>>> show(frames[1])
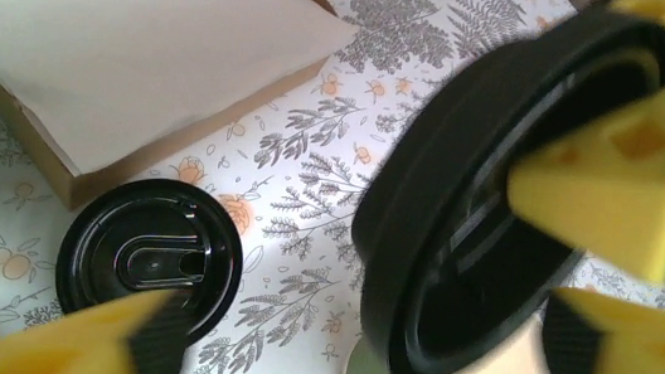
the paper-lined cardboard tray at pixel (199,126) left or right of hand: Left.
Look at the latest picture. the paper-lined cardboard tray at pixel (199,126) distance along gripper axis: 19.2 cm.
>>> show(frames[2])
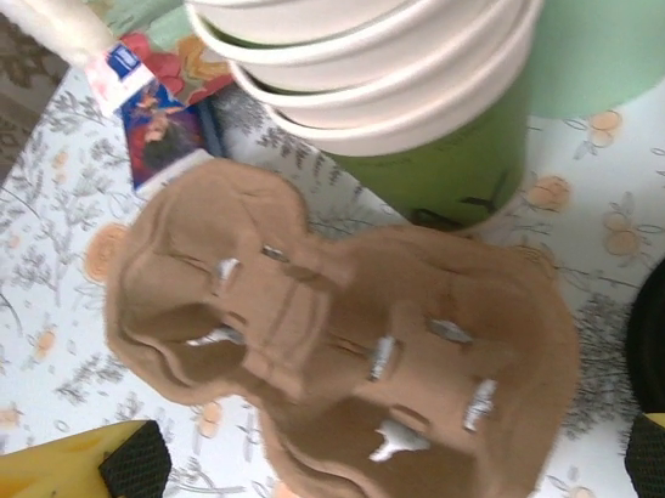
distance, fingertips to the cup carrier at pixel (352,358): 11.1 cm.
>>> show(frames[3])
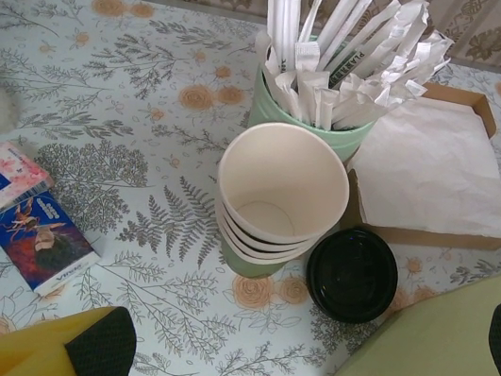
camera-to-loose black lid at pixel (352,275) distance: 36.9 cm.
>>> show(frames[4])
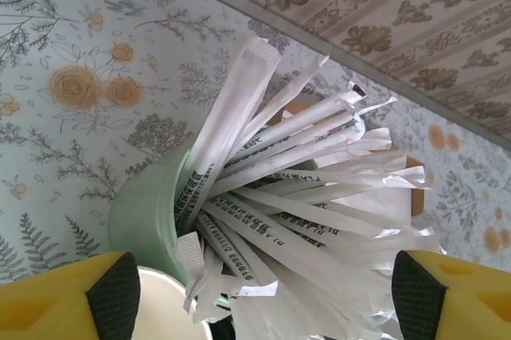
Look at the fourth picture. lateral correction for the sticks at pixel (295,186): 2.1 cm right.
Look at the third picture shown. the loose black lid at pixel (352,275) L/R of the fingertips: Right.
